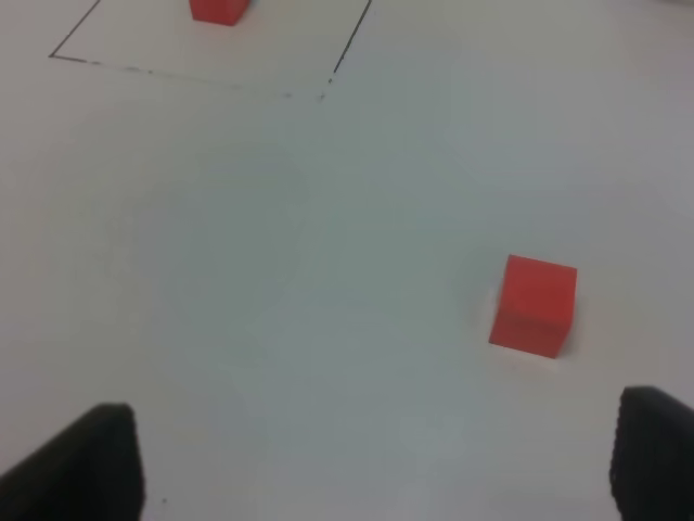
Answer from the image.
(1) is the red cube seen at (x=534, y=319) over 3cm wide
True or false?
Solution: True.
